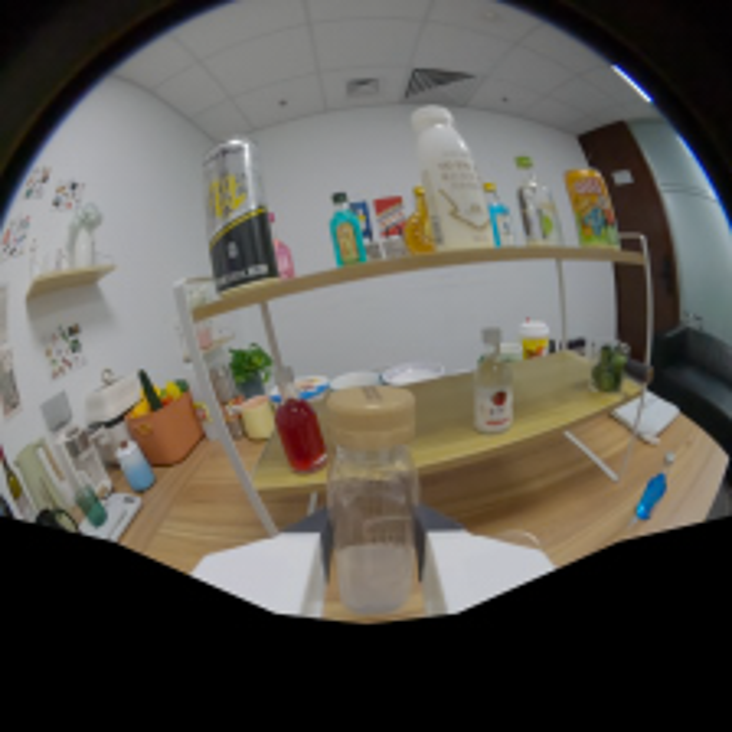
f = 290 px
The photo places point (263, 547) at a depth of eight centimetres.
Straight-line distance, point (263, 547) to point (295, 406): seventeen centimetres.
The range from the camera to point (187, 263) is one hundred thirty-one centimetres.
